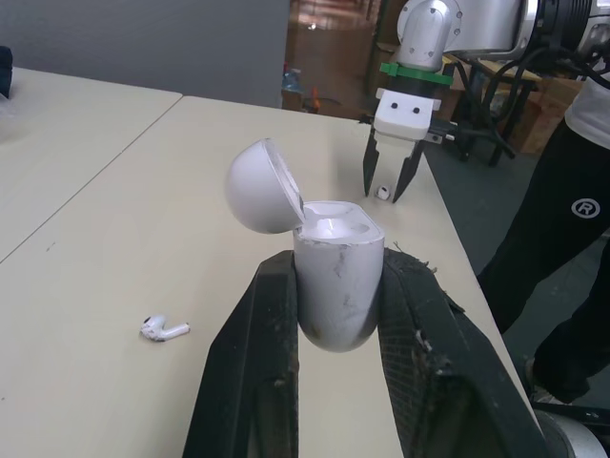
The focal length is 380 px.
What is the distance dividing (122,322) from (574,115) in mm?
809

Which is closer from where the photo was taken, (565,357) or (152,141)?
(152,141)

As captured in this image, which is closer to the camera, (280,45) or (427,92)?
(427,92)

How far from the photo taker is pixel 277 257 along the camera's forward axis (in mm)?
89

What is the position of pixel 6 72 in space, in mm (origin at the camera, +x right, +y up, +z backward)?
(-390, 205, -477)

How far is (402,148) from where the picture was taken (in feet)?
1.178

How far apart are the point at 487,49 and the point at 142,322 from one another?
0.354 metres

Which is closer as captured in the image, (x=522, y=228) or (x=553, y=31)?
(x=553, y=31)

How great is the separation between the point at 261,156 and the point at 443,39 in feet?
1.062

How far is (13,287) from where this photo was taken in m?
0.261

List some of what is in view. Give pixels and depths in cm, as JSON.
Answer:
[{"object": "loose earbud", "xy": [163, 333], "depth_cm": 24.1}]

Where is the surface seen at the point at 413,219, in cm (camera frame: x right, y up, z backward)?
(11.3, 1.2, -40.9)

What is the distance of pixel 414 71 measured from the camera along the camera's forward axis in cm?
34.2

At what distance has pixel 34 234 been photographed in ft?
1.008

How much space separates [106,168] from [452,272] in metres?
0.374

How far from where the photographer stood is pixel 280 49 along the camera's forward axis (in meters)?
0.728

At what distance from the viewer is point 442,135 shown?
14.20 inches

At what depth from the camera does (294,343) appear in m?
0.065
